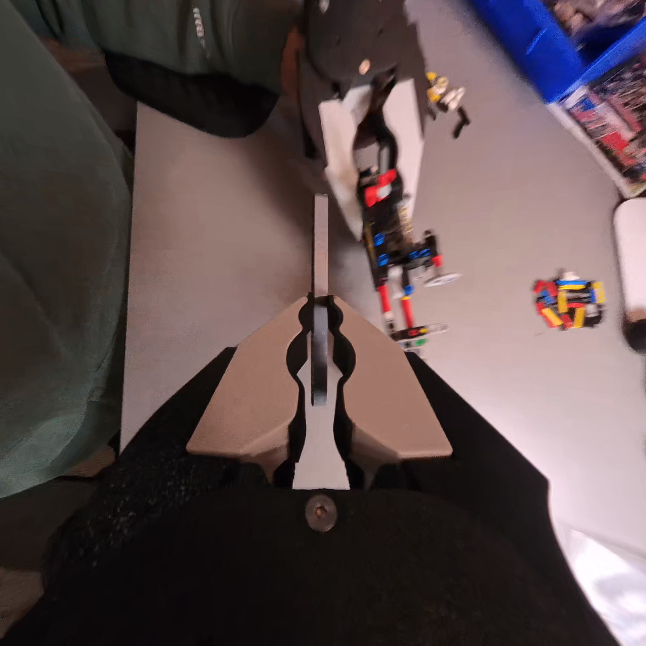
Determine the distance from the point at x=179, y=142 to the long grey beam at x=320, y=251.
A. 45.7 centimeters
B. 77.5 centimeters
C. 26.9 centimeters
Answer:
C.
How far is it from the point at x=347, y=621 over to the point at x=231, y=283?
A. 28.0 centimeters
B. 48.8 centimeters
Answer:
A.
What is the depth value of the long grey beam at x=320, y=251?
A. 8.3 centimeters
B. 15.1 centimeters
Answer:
B.
